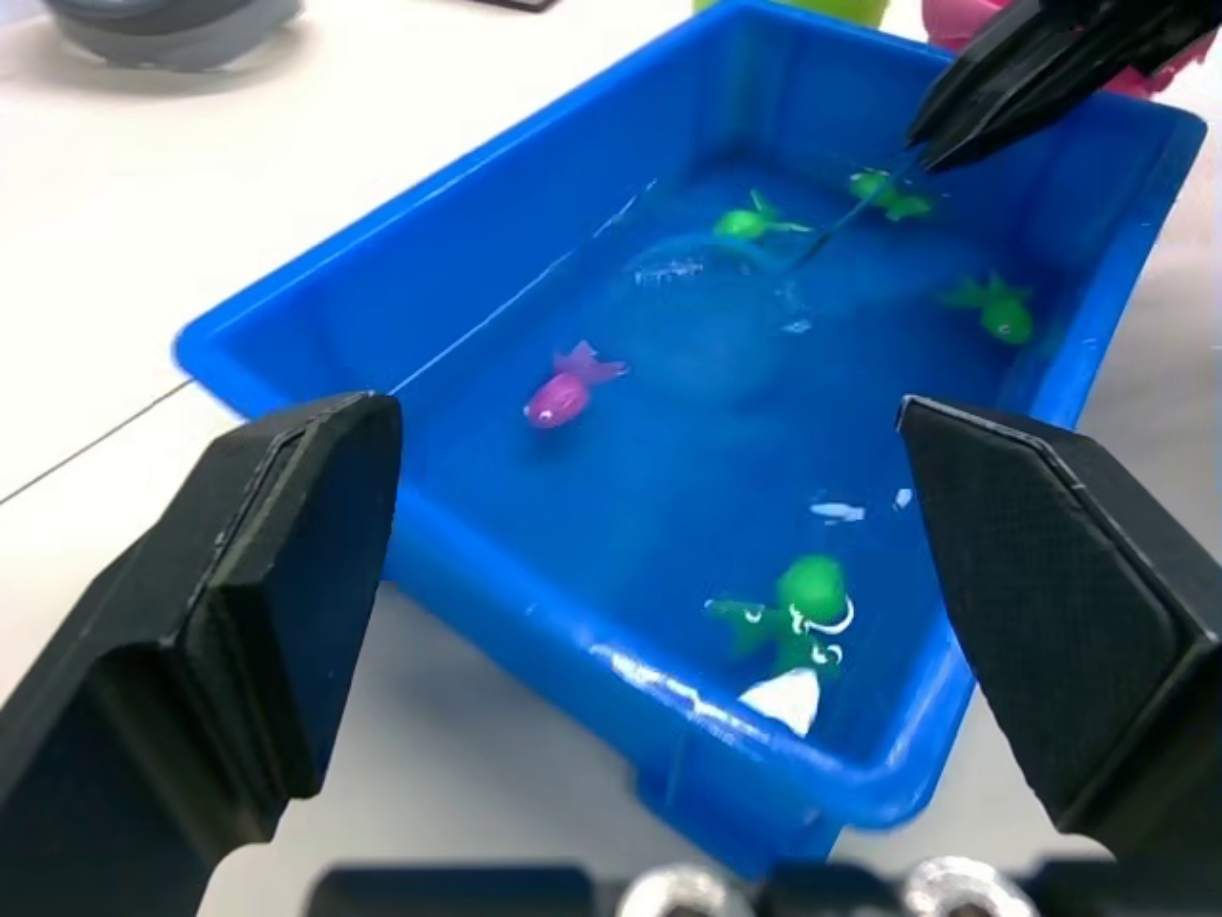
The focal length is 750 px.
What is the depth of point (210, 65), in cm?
45.1
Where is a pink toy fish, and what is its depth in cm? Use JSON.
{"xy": [562, 400], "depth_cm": 24.2}
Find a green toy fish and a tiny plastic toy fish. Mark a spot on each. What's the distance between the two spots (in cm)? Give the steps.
Green toy fish: pixel (1007, 319), depth ≈ 27.2 cm
Tiny plastic toy fish: pixel (739, 224), depth ≈ 32.0 cm
Gap across the image ≈ 10.3 cm
Depth gap = 32.0 - 27.2 = 4.8 cm
Total distance = sqrt(gap across the image^2 + depth gap^2) = sqrt(10.3^2 + 4.8^2) = 11.4 cm
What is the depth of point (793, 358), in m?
0.27
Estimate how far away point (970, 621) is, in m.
0.08
